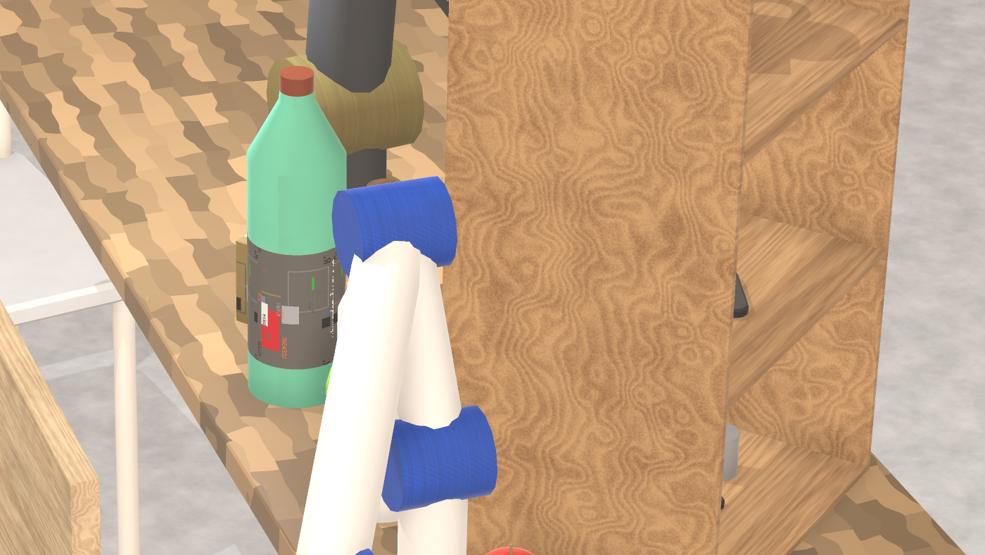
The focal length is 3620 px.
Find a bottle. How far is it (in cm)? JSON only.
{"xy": [293, 248], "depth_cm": 318.7}
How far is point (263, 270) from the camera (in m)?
3.208
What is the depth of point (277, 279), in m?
3.204
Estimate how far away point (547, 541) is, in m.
2.983
